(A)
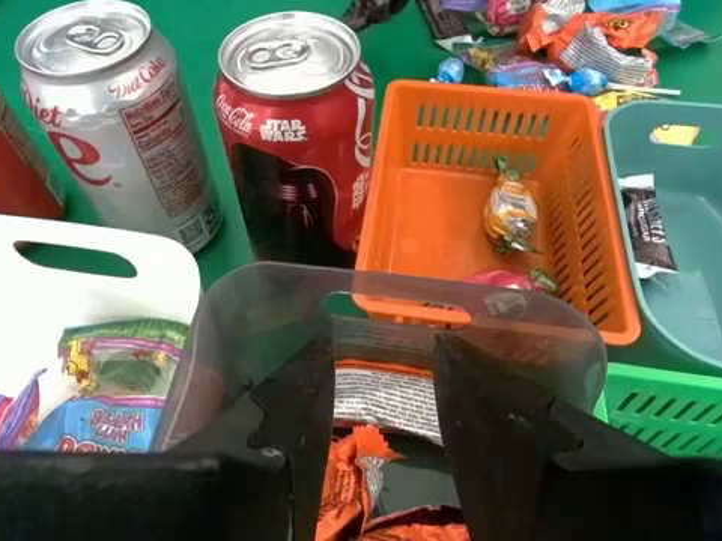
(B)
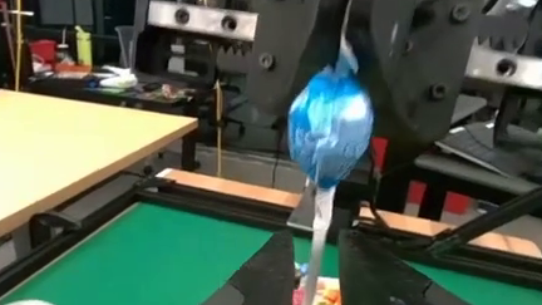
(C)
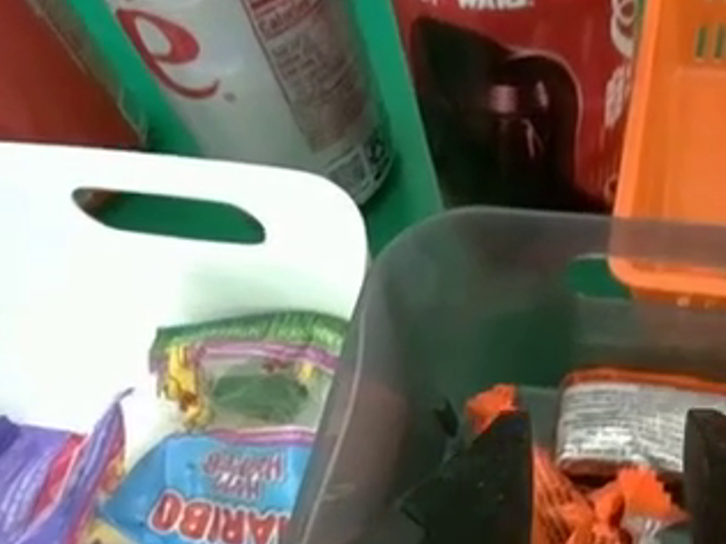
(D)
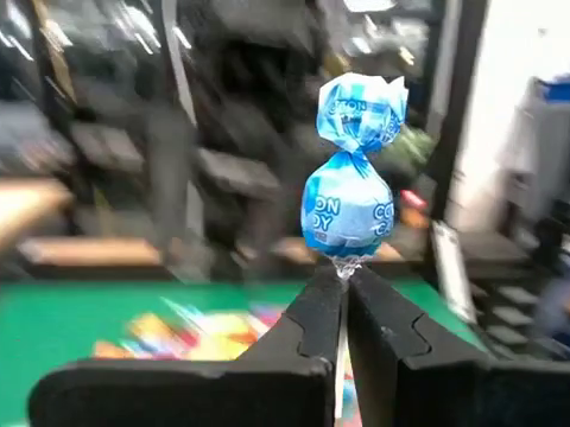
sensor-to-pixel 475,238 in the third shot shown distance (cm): 17.1
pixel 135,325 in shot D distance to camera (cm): 52.5
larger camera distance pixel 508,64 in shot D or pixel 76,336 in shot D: pixel 508,64 in shot D
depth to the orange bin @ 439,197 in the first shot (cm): 30.3
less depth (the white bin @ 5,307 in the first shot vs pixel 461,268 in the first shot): white bin @ 5,307 in the first shot
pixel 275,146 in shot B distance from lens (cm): 351.3
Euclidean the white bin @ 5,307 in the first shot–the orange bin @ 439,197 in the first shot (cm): 24.1
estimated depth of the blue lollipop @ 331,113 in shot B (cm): 9.1
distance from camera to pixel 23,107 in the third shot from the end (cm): 116.3
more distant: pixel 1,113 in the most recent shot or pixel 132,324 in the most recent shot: pixel 1,113 in the most recent shot
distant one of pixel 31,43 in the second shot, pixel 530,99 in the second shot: pixel 31,43 in the second shot
